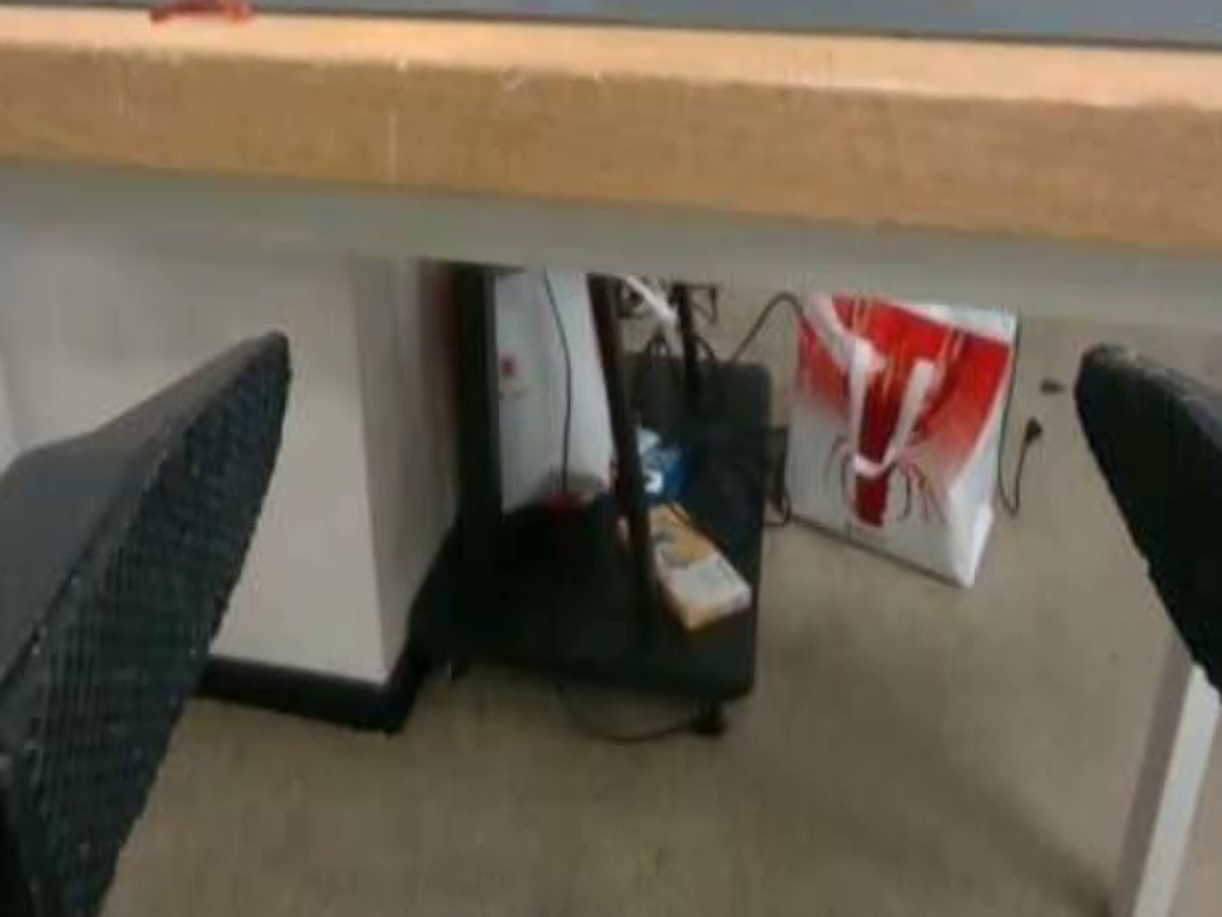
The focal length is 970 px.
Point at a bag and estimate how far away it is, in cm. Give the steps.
Location: (902, 393)
Edge pixels: (790, 429), (997, 450)
Size in pixels = √((997 - 790)² + (450 - 429)²) = 208 px
True size ≈ 27.9 cm
Depth = focal length × true size / size in pixels = 970 × 27.9 / 208 = 130.1 cm
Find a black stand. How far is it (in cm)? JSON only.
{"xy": [545, 585], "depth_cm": 119.7}
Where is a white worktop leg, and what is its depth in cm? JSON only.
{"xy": [1185, 719], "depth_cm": 75.2}
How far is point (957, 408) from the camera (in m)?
1.255
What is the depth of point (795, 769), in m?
1.070
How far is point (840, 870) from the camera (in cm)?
96.7
